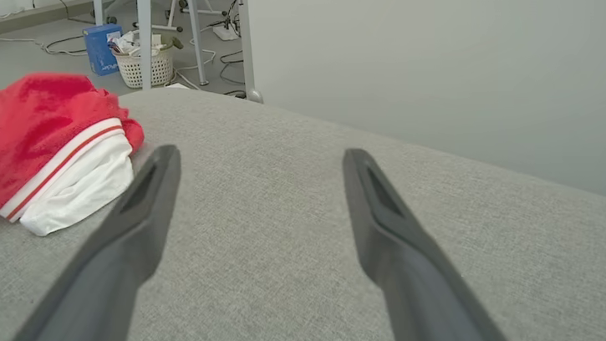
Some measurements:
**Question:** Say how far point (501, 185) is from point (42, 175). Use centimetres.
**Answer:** 39.0 cm.

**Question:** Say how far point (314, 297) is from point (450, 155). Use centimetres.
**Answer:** 22.4 cm.

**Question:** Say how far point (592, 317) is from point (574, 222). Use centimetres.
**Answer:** 9.5 cm.

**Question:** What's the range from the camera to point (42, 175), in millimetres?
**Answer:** 329 mm.

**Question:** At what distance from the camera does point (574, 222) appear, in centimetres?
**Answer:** 33.1 cm.

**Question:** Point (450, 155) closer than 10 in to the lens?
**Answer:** No.

